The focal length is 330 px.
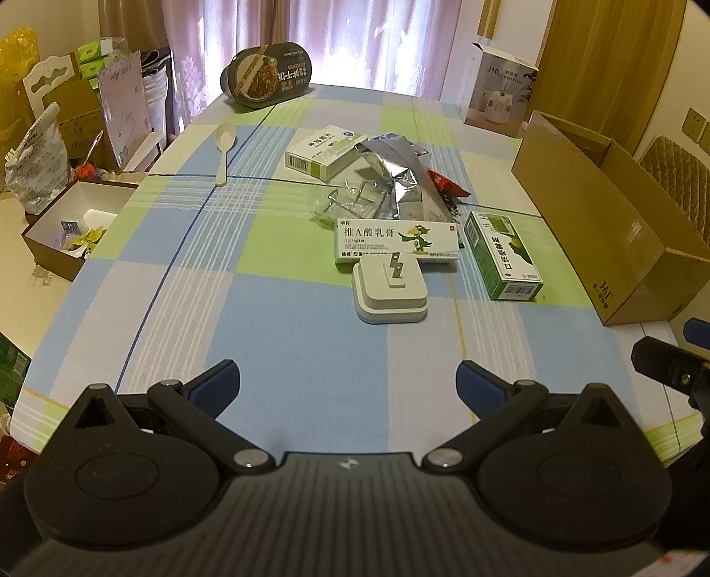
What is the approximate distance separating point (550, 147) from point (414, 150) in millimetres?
215

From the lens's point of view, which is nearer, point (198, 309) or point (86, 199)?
point (198, 309)

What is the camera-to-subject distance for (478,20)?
0.888 metres

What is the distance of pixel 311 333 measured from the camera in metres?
0.278

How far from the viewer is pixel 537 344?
0.963ft

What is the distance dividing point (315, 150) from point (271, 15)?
4.103 feet

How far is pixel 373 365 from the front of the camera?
26.5 centimetres

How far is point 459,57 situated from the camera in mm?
1144

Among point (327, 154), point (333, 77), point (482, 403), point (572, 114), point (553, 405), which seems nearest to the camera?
point (553, 405)

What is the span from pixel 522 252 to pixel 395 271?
16.5 cm

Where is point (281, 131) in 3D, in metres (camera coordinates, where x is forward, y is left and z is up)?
(0.522, 0.118, 0.261)

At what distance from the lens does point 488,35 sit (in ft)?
2.737

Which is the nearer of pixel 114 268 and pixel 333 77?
pixel 114 268

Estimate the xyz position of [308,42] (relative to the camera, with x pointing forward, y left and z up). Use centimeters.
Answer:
(124.8, 19.3, 112.6)

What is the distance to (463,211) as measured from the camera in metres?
0.427

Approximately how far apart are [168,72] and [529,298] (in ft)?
5.688

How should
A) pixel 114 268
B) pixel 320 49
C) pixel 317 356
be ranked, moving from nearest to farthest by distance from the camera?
pixel 317 356, pixel 114 268, pixel 320 49

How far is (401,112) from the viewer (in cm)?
64.1

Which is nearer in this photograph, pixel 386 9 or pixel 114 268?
pixel 114 268

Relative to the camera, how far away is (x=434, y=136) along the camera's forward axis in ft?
1.886

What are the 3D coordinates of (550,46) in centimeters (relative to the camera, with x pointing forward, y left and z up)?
(56.8, -51.4, 60.6)

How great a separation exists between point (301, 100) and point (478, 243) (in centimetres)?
50.8

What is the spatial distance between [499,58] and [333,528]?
75.7cm
